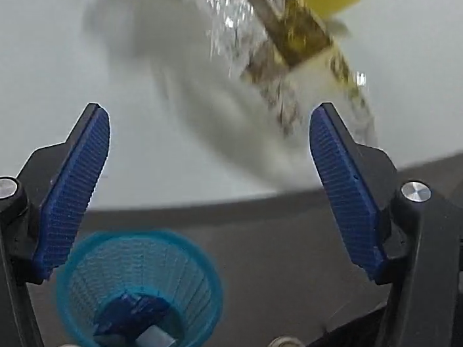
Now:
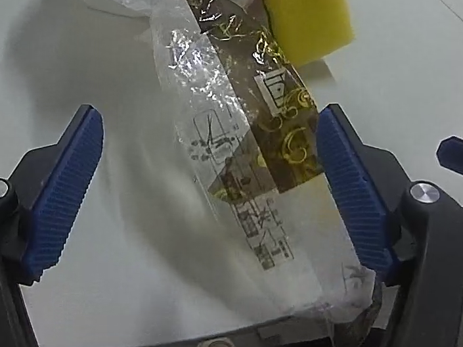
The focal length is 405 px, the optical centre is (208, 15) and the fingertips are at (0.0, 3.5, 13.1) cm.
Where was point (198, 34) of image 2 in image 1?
out of view
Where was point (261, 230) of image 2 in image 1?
[281, 103]
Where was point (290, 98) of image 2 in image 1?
[290, 7]
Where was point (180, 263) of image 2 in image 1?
[224, 148]
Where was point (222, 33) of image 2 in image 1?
out of view
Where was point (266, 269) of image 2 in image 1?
[287, 137]
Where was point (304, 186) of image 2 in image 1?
[307, 65]
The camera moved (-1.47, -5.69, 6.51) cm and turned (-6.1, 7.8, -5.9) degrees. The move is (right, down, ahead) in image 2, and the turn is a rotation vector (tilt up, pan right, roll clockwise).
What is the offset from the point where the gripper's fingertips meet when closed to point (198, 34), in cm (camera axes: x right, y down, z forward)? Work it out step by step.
Match in image 1: out of view, so can't triangulate
Depth by eye ≈ 18.1 cm
Right of the camera = (x − centre x) × depth / focal length = (198 − 208) × 18.1 / 405 = -0.4 cm
Down from the camera = (y − centre y) × depth / focal length = (34 − 15) × 18.1 / 405 = 0.8 cm
Offset = (right, down, depth) − fingertips = (-0.4, 0.8, 18.1) − (0.0, 3.5, 13.1) = (-0.4, -2.7, 5.0) cm
Would closing now pinch that exact spot? no
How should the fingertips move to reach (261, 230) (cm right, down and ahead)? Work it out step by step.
Match in image 1: (281, 103)
Lens distortion: too large to triangulate
Depth by eye ≈ 13.8 cm
Right of the camera ≈ 2.0 cm
Down from the camera ≈ 8.2 cm
Offset = (right, down, depth) − fingertips = (2.0, 8.2, 13.8) − (0.0, 3.5, 13.1) = (2.0, 4.7, 0.7) cm
Would closing now pinch that exact spot? no
